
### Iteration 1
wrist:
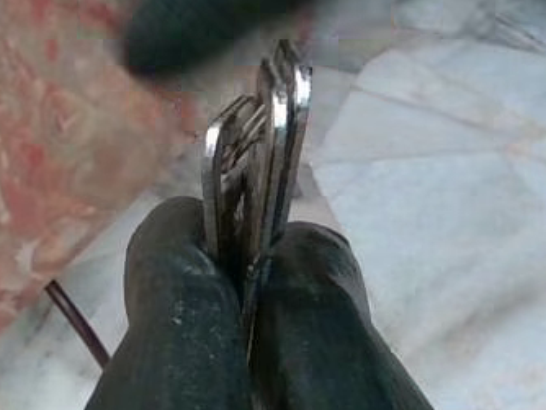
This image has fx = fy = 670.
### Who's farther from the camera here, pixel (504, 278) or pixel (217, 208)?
I'd go with pixel (504, 278).

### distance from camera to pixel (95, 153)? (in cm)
Maybe 82.0 centimetres.

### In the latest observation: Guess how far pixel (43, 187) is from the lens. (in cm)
Its depth is about 76.7 centimetres.


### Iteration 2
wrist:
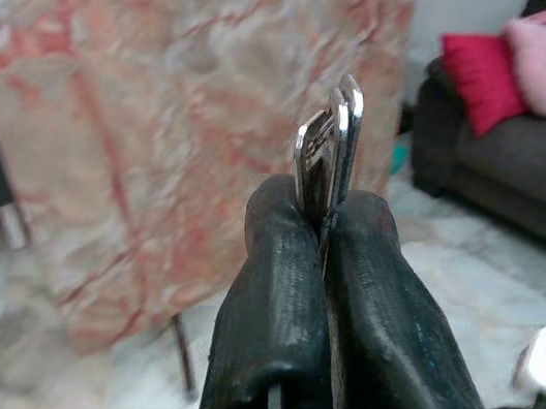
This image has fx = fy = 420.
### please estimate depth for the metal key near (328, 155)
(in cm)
7.5 centimetres or so.

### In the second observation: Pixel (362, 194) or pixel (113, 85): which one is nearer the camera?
Pixel (362, 194) sits closer.

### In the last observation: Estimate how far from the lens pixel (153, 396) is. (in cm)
95.4 centimetres, roughly.

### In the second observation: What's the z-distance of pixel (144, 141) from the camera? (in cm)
It's roughly 67.2 centimetres from the lens.

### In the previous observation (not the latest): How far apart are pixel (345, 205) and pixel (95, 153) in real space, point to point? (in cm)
Close to 48.3 centimetres.

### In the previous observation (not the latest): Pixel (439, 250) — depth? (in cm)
That's 106.3 centimetres.

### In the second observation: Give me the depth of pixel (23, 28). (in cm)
Roughly 51.8 centimetres from the viewpoint.

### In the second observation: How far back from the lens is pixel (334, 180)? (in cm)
Somewhere near 7.5 centimetres.

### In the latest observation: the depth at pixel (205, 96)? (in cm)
71.0 centimetres from the camera.

